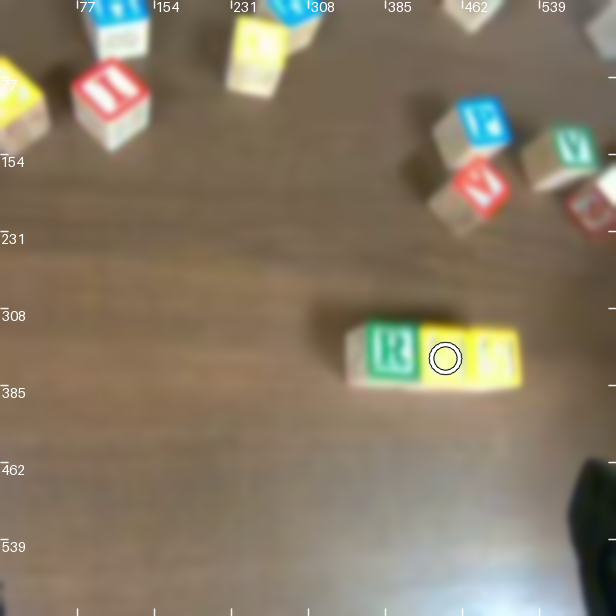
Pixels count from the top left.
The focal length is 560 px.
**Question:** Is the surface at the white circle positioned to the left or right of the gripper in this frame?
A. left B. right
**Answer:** B. right

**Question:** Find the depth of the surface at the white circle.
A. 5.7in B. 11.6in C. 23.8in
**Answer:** B. 11.6in

